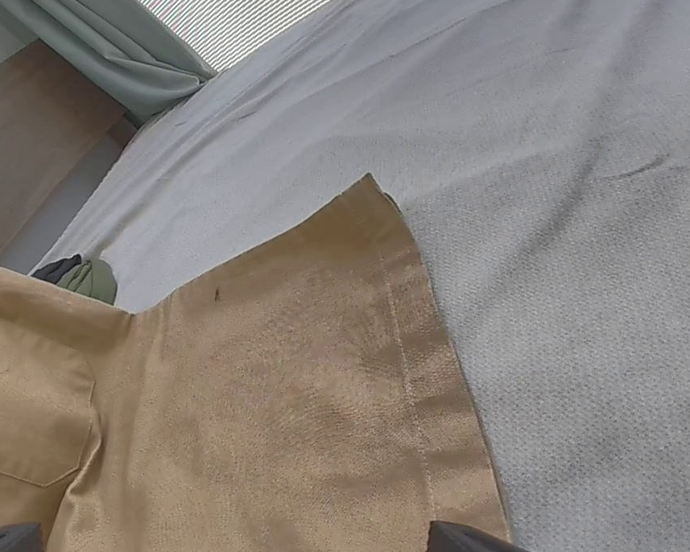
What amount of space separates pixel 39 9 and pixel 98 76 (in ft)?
0.923

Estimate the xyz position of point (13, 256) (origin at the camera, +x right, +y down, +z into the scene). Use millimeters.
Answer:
(-805, -68, 818)

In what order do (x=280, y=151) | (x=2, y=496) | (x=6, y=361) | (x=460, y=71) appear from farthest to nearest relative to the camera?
(x=280, y=151), (x=460, y=71), (x=6, y=361), (x=2, y=496)

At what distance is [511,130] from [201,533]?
27.1cm

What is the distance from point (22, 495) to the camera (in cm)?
18.5

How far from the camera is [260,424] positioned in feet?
0.621

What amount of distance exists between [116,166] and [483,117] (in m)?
1.057

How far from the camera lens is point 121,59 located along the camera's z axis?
1.041 metres

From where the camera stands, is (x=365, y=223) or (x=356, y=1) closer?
(x=365, y=223)

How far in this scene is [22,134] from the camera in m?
0.913

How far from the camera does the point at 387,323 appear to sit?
19.3cm

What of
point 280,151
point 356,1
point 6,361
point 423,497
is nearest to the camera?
point 423,497

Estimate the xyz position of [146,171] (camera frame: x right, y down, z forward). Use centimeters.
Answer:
(-35.9, -20.3, 71.1)

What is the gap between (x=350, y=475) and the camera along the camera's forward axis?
0.152 m

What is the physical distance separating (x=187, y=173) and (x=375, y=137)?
33.5cm

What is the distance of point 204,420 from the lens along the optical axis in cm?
20.7

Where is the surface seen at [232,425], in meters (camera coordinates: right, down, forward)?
(-0.055, 0.075, 0.196)

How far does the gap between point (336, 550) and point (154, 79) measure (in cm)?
131.5

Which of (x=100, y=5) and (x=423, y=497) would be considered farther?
(x=100, y=5)

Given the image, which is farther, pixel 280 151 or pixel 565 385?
pixel 280 151

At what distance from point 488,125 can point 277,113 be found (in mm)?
329

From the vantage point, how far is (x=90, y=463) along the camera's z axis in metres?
0.216

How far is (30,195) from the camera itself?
2.946 ft
